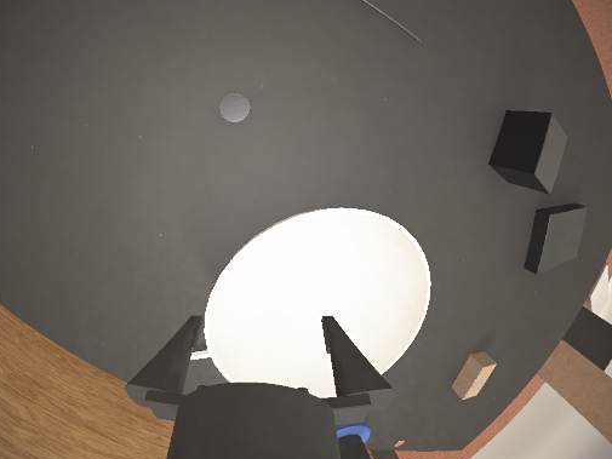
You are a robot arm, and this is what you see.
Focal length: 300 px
Of the spot at (47, 424) and the coin near (234, 107), the camera is closer to the coin near (234, 107).
Taking depth into account, the box near (528, 149) and the coin near (234, 107) are 11.9 inches apart.
In the depth comparison of the bowl near (310, 285) and the spot at (465, 422), the closer one is the bowl near (310, 285).
The depth of the spot at (581, 90) minus the depth of the spot at (496, 87) comes out to 2.0 inches.
